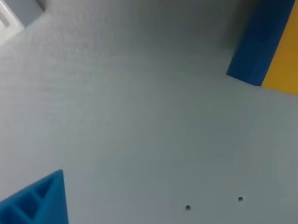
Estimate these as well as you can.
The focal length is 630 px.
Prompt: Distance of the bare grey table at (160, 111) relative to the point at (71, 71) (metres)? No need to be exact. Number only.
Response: 0.06

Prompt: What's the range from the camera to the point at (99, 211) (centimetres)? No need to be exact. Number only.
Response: 43

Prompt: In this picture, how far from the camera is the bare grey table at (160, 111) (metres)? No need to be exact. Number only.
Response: 0.40

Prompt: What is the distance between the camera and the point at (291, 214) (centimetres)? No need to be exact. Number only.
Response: 42

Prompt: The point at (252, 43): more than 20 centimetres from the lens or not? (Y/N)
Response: Y

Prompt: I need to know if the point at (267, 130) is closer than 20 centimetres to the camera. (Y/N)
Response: N

